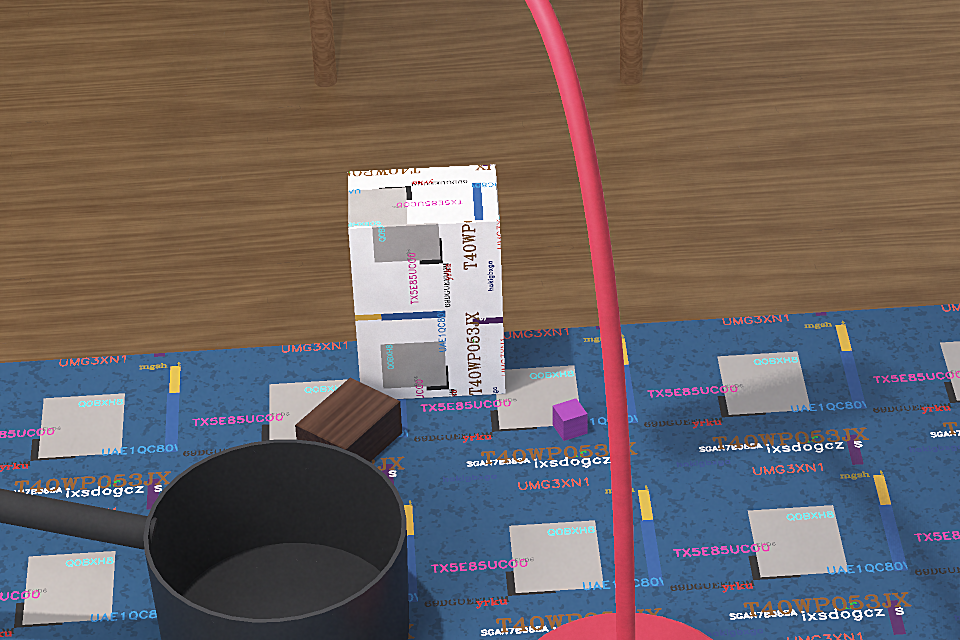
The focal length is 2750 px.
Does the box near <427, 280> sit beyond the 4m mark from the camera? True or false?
false
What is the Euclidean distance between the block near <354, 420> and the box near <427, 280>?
0.11m
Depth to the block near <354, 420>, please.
1.95m
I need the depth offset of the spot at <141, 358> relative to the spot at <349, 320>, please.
-1.00m
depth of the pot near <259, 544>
1.89m
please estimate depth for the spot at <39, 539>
1.91m
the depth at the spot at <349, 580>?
1.86m
